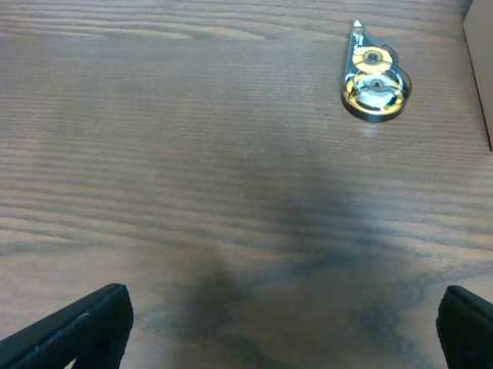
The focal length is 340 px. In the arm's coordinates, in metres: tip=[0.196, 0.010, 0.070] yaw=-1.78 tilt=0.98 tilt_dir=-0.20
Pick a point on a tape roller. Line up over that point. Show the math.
Tape roller: pixel (376, 88)
Where the gripper would land: (283, 334)
Error right in the image ≈ 0.063 m
Error up in the image ≈ 0.154 m
Image right, in the arm's axes = (cos(yaw), sin(yaw)) = (cos(-1.78), sin(-1.78)) = (-0.208, -0.978)
Image up, in the arm's axes = (-sin(yaw), cos(yaw)) = (0.978, -0.208)
Move = error right · image right + error up · image up = 0.063 · (-0.208, -0.978) + 0.154 · (0.978, -0.208) = (0.138, -0.094) m
Goal = tip + move = (0.196, 0.010) + (0.138, -0.094) = (0.334, -0.084) m
Length of the move = √(0.138² + (-0.094)²) = 0.167 m
Lined up before the move (within 0.02 m)? 0.167 ≥ 0.02, so no
